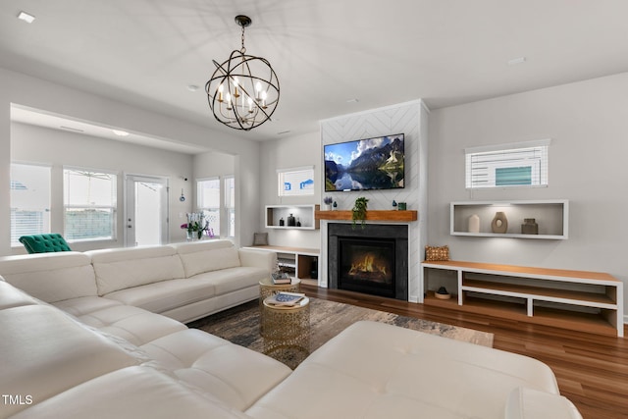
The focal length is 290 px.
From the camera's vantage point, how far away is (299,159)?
572cm

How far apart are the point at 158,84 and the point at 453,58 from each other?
3358 millimetres

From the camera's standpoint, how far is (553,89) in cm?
356

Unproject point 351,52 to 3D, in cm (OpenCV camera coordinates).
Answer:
(37, -154, 280)

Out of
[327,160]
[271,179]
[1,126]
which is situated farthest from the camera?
[271,179]

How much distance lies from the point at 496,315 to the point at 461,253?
92 cm

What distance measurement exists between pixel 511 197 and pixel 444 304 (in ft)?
5.52

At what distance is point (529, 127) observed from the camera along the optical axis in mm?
3691

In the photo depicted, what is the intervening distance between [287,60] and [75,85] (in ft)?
8.81

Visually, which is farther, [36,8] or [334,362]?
[36,8]

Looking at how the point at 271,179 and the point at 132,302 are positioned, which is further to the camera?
the point at 271,179

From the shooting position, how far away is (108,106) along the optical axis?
3865mm

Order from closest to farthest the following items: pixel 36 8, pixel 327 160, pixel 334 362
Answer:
pixel 334 362 < pixel 36 8 < pixel 327 160

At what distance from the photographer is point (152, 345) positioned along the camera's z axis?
5.46 feet

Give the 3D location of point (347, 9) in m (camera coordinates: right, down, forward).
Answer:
(0.26, -1.54, 2.21)

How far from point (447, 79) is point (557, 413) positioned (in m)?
3.43

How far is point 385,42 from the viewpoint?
2627 mm

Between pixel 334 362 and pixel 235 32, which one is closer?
pixel 334 362

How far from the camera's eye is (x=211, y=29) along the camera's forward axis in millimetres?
2455

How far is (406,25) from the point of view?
238cm

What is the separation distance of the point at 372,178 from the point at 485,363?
10.4 feet

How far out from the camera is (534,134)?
3662mm

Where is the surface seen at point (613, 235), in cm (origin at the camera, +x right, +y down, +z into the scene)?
(344, 29, 329)
